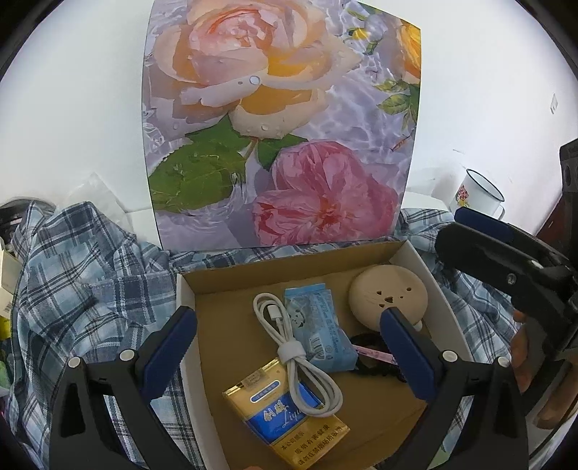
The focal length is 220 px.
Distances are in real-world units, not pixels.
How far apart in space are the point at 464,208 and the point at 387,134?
11.7 cm

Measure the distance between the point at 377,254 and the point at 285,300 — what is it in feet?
0.378

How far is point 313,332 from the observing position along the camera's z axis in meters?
0.159

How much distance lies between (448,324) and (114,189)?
458mm

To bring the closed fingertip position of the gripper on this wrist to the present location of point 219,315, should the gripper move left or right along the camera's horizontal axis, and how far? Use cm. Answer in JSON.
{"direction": "left", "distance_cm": 6.2}

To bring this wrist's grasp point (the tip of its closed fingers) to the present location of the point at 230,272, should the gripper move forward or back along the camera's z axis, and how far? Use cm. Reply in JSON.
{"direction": "forward", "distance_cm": 4.9}

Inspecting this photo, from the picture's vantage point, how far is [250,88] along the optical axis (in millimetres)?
160

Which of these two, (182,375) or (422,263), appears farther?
(422,263)

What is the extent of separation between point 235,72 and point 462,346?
0.335 meters

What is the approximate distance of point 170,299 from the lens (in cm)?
17.4

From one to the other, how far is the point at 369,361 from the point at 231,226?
0.626 ft

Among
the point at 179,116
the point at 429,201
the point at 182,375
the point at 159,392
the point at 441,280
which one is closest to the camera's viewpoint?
the point at 159,392

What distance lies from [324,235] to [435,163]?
324 millimetres

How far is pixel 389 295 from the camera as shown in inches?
7.46

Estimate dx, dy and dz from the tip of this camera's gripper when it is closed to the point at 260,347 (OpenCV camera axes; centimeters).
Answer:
(-2.4, 5.3, 4.1)

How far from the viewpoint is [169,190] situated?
19.4 cm

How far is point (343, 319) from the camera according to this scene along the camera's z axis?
0.650 ft

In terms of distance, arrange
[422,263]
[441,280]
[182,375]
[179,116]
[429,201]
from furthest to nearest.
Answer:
1. [429,201]
2. [441,280]
3. [422,263]
4. [179,116]
5. [182,375]

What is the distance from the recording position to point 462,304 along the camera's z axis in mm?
213

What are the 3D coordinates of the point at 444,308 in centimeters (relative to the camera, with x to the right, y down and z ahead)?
(16.0, 6.7, 17.9)

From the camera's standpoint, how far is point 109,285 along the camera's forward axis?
140 millimetres

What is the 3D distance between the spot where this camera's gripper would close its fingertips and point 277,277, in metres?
0.076

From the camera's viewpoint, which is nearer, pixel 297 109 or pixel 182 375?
pixel 182 375

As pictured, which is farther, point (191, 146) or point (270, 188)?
point (270, 188)

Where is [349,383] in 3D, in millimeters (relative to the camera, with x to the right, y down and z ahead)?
(52, 120, 160)

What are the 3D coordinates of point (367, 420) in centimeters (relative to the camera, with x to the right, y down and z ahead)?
(6.8, 15.2, 13.7)

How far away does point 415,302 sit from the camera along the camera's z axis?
0.179m
